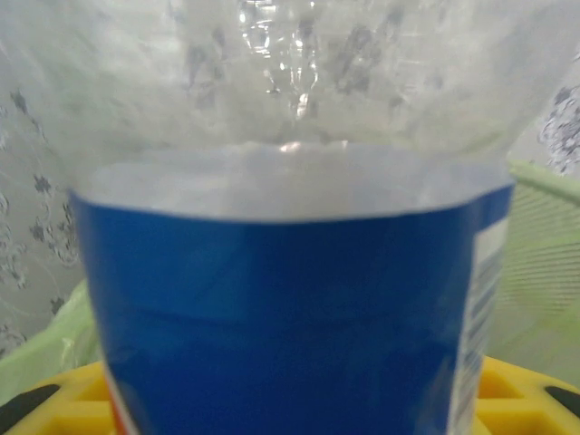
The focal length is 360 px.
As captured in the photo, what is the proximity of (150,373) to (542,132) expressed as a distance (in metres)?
0.314

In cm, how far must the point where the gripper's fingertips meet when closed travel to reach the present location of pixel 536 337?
18.5

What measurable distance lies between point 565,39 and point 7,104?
0.354 m

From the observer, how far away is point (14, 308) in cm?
21.8

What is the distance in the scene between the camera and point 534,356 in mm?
212

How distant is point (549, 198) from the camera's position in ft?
0.536

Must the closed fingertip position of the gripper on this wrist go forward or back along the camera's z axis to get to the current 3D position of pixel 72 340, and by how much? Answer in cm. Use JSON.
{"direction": "forward", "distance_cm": 3.8}

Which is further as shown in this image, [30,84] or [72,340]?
[30,84]

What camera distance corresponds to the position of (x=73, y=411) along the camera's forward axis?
2.27 inches

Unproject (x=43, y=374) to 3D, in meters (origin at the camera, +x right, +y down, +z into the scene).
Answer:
(-0.088, 0.055, 0.124)

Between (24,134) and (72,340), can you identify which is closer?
(72,340)

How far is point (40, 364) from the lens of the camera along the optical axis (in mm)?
124

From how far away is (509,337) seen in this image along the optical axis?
22.4 cm

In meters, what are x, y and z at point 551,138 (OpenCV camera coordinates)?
(0.201, -0.062, 0.275)

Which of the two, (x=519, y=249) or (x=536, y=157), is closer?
(x=519, y=249)

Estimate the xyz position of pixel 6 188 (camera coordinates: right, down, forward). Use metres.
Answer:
(-0.177, -0.018, 0.216)

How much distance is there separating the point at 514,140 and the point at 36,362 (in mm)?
327

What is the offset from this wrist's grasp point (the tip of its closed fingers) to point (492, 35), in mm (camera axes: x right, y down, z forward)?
(125, -151, 131)

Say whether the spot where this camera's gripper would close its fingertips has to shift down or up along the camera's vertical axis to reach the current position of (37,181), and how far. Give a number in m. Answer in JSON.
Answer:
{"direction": "up", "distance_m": 0.060}

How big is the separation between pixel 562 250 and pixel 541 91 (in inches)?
5.66

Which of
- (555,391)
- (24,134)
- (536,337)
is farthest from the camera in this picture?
(24,134)

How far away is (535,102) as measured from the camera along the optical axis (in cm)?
25.5

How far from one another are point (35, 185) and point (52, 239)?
1.54 inches

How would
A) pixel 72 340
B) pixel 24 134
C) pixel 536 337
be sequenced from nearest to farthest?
pixel 72 340, pixel 536 337, pixel 24 134

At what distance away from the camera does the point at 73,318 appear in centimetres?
13.6

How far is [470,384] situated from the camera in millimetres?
69
